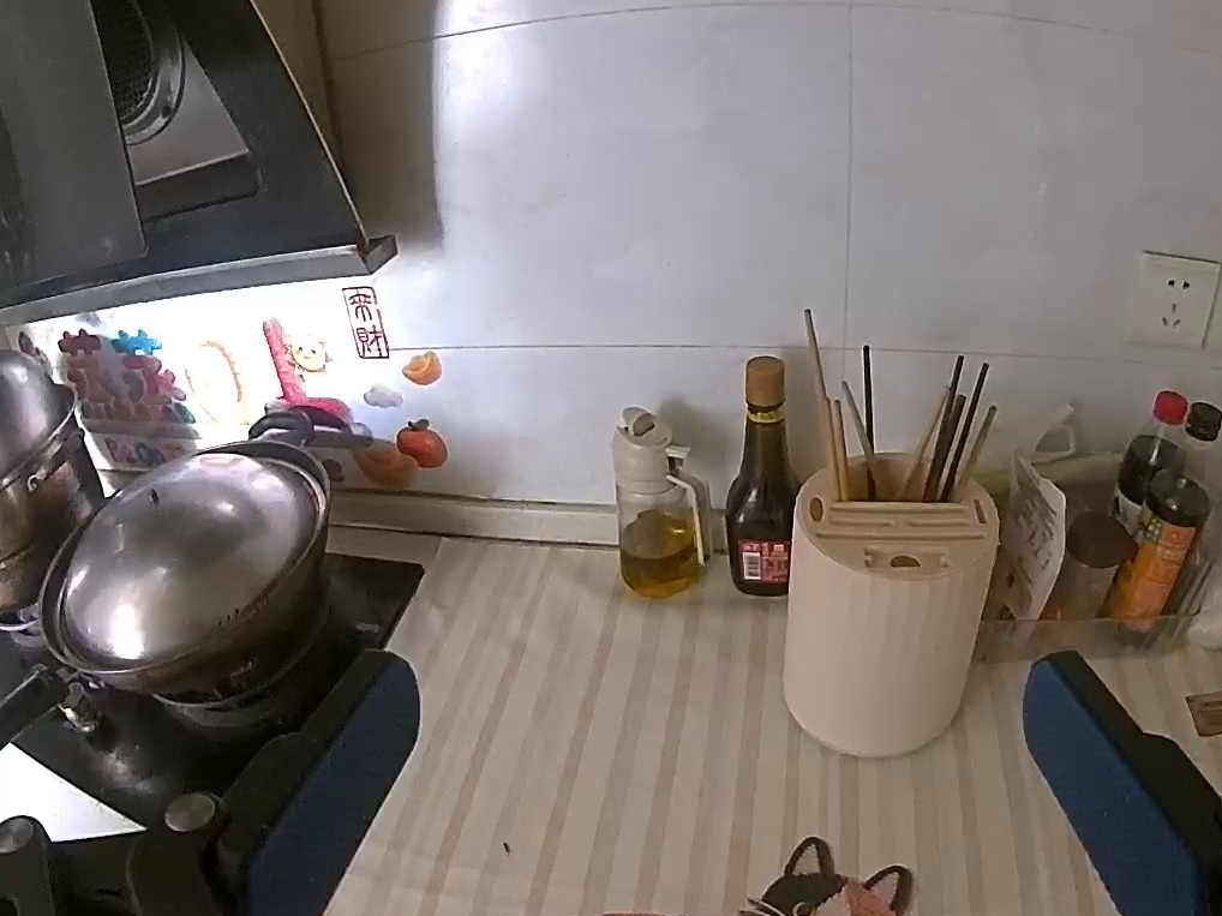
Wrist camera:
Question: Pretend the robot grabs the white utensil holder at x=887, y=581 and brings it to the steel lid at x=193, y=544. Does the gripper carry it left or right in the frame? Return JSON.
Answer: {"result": "left"}

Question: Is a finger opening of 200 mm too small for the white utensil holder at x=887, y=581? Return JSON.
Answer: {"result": false}

